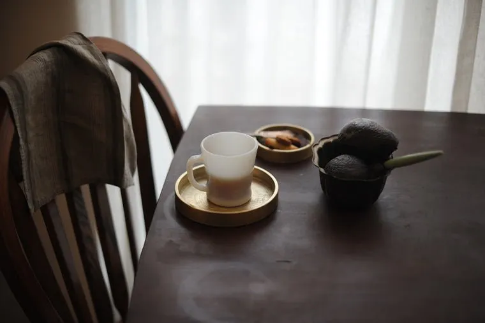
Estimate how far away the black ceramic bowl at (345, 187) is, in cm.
87.3
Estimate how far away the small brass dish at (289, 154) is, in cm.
103.9
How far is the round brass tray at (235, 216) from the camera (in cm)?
88.8
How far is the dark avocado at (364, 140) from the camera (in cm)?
87.9
